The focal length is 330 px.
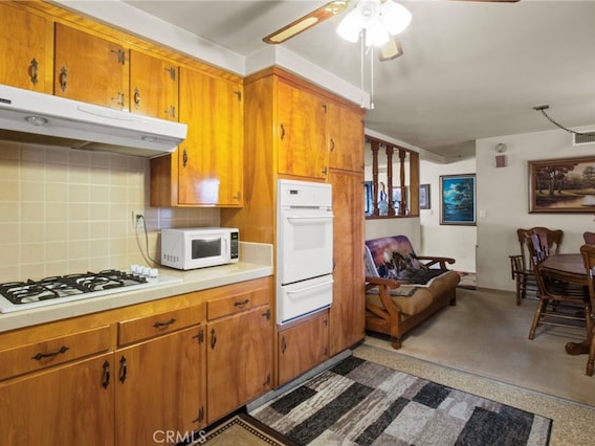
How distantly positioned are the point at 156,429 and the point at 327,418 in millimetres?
998

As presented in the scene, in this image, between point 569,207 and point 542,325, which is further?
point 569,207

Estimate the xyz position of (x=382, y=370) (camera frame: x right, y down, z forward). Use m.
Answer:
(0.69, 1.19, 2.69)

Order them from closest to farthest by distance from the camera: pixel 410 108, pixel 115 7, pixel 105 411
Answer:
pixel 105 411 < pixel 115 7 < pixel 410 108

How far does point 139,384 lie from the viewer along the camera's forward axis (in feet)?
5.23

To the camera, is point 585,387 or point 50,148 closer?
point 50,148

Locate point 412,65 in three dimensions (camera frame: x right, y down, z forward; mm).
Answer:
(878, -1207, 2556)

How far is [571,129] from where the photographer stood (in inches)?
173

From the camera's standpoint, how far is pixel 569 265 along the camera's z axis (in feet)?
10.1

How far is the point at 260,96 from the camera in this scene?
7.75 feet

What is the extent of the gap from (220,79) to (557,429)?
3040 mm

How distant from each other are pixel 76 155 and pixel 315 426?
215cm

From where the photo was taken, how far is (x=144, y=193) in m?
2.25

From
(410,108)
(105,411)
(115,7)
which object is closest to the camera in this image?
(105,411)

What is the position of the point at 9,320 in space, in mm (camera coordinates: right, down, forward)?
(-1068, 364, 1230)

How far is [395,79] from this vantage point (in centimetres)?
281

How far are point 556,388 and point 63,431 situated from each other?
300cm

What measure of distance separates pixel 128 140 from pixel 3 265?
898 mm

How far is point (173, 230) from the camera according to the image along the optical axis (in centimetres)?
219

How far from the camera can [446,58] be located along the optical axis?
2437mm

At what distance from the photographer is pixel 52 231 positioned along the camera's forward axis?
6.10 ft

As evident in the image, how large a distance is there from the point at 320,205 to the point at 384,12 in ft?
4.69

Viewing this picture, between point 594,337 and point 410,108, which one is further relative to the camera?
point 410,108
